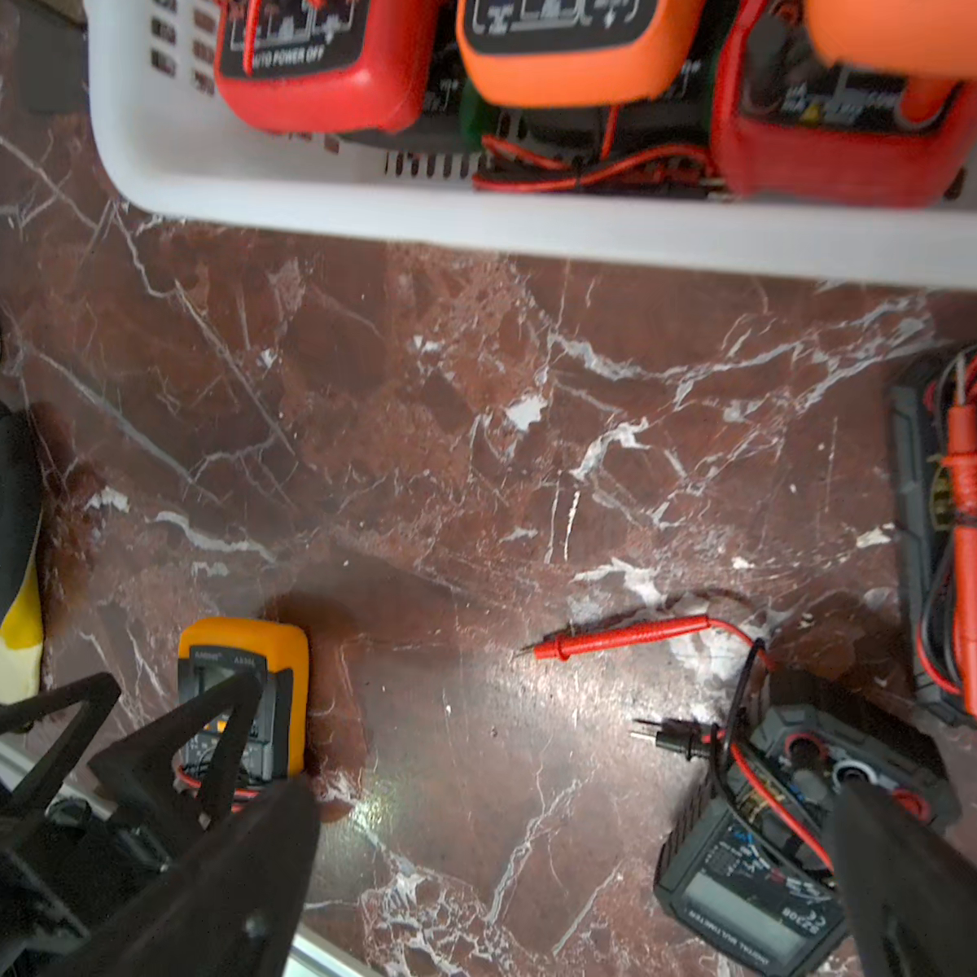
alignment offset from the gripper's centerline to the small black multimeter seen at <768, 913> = 7.6 cm right; 14.2 cm down
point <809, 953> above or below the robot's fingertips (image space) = below
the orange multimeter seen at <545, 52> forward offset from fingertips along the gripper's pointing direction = 13.8 cm
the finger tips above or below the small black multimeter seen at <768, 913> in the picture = above
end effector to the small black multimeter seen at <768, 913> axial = 5.9 cm
